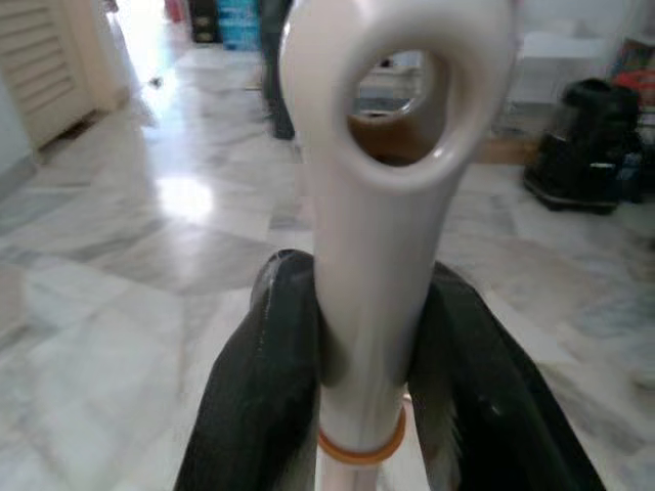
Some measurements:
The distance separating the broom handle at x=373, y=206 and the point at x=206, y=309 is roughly 105.6cm.
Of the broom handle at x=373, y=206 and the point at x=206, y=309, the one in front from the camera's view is the broom handle at x=373, y=206.
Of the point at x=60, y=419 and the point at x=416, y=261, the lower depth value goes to the point at x=416, y=261.
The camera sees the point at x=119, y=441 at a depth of 79.4cm.
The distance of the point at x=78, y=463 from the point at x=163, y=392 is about 18.2cm.
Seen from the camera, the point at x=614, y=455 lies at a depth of 79.2cm.
